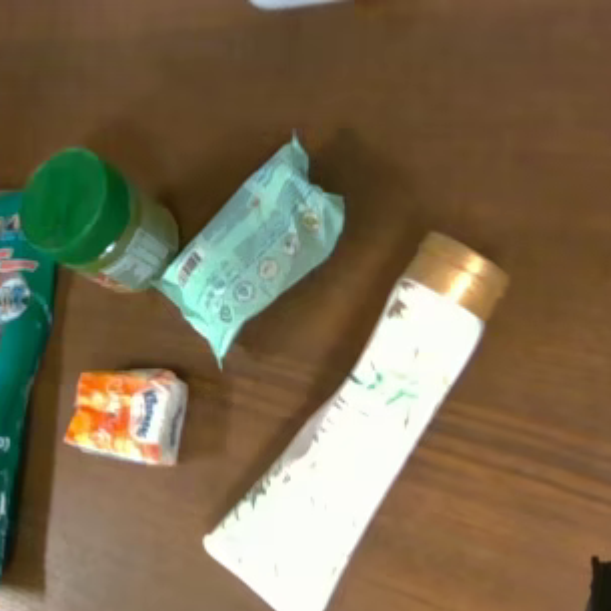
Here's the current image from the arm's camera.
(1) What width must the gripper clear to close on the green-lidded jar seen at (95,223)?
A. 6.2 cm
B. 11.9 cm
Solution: A
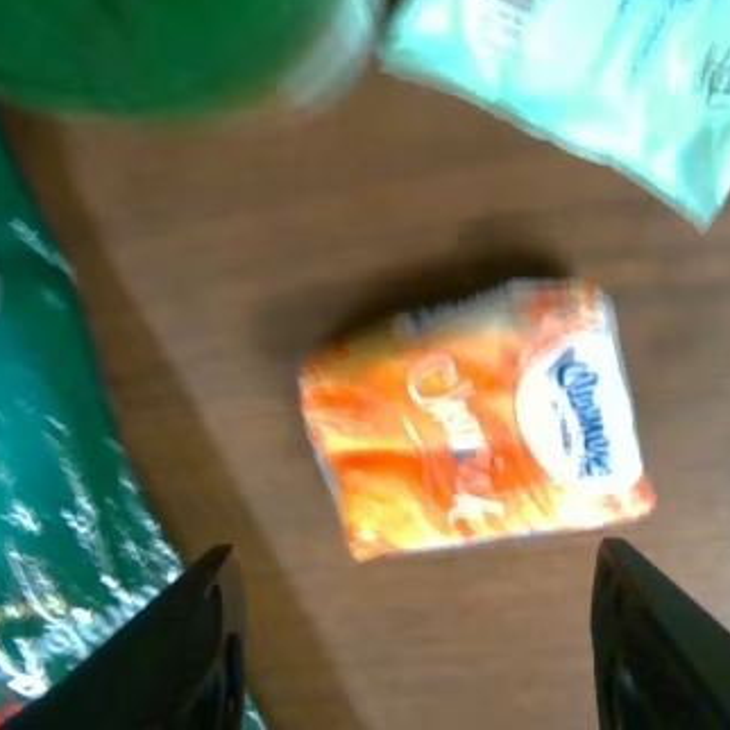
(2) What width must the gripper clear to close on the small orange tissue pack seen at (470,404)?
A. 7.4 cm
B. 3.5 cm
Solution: A
